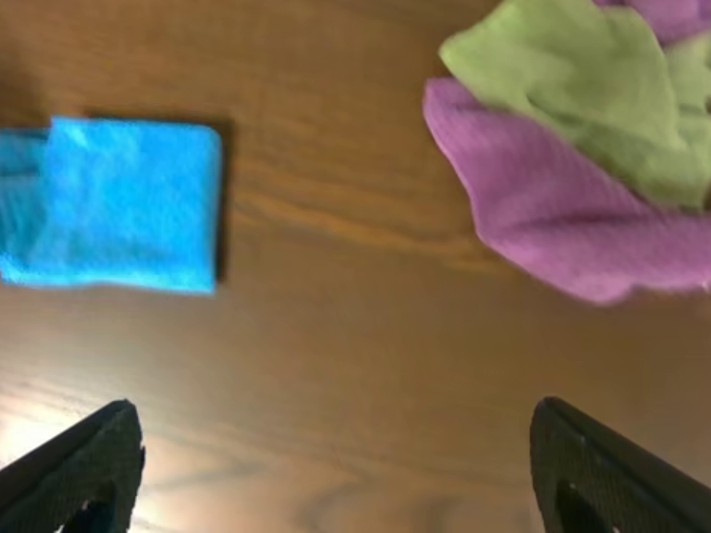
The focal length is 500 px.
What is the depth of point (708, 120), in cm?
39.9
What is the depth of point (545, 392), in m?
0.41
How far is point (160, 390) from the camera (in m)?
0.37
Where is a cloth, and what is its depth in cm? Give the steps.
Pixel: (559, 218)
Opposite edges: (549, 282), (600, 171)
Span in pixels = sqrt((600 - 549)**2 + (282 - 171)**2) = 122 px
Actual span ~ 9.0 cm
Distance from the camera = focal length * actual span / span in pixels = 500 * 9.0 / 122 = 36.9 cm
